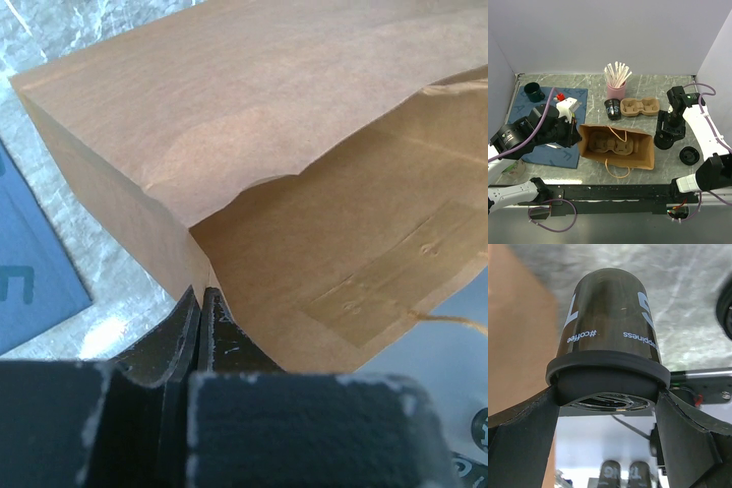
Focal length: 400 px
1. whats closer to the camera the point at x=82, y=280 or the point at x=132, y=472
The point at x=132, y=472
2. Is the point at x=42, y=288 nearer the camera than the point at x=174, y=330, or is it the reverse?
The point at x=174, y=330
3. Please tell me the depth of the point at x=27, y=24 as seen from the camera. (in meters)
0.383 metres
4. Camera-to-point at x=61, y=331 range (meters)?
0.398 metres
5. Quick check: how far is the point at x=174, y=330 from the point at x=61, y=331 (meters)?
0.353 metres
